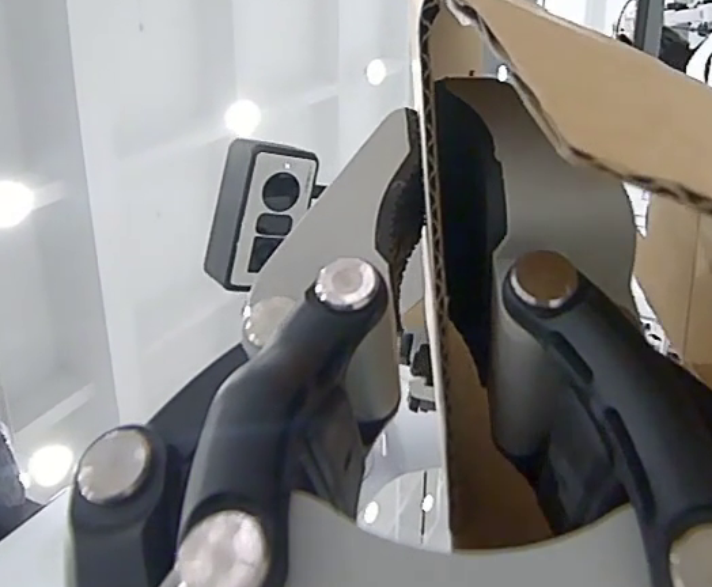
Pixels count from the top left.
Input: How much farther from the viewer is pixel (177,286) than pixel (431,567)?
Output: The distance from the camera to pixel (177,286) minus the distance to pixel (431,567) comes out to 17.1 feet.
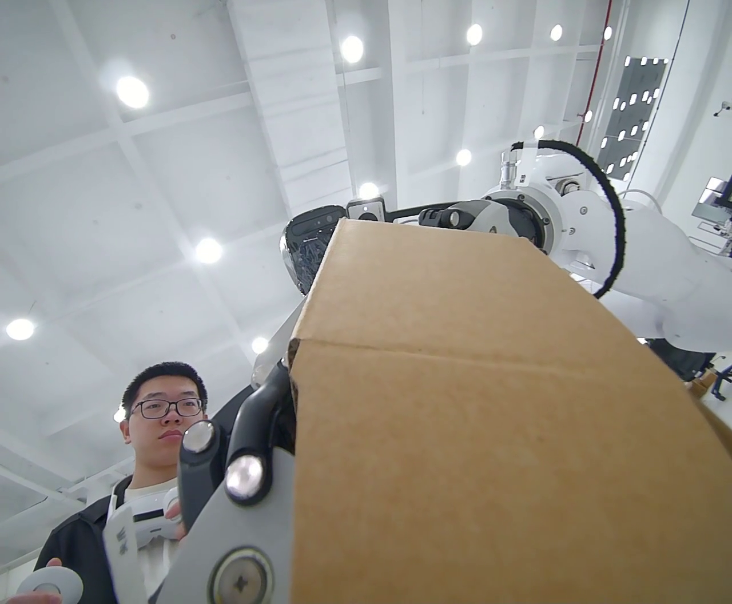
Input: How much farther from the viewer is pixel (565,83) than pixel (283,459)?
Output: The distance from the camera to pixel (565,83) minus the distance to pixel (283,459) comes out to 14.8 feet.
